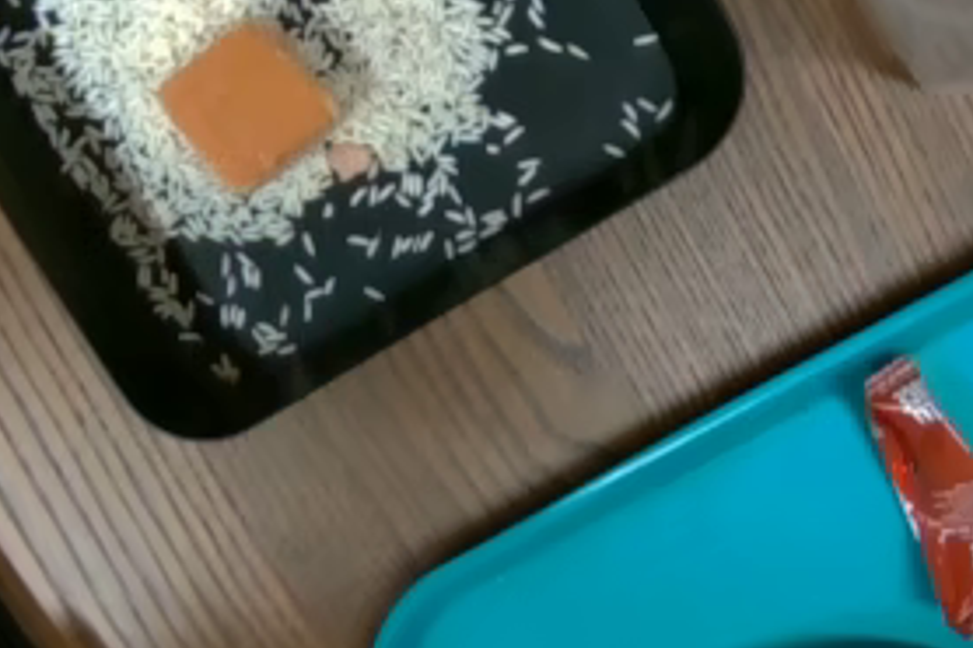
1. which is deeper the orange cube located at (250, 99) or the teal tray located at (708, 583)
The teal tray
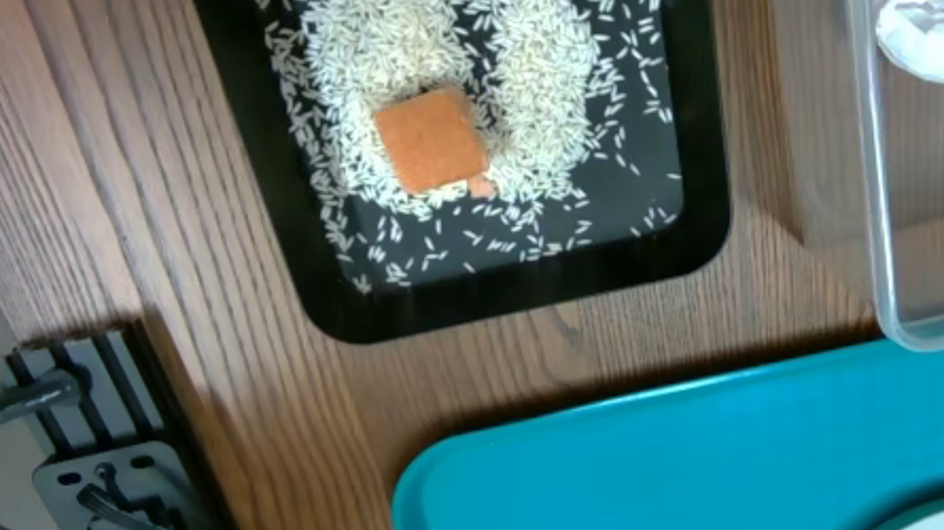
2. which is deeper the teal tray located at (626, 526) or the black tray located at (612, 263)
The teal tray
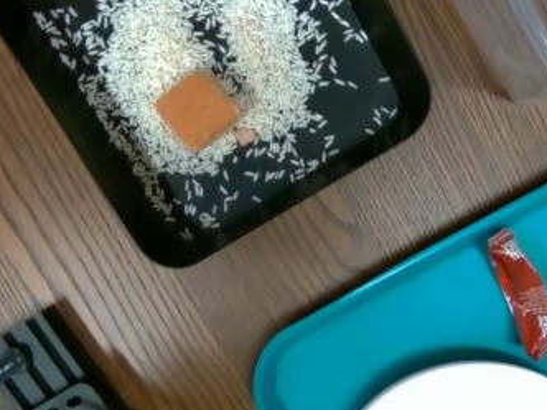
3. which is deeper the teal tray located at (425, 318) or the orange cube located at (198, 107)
The teal tray
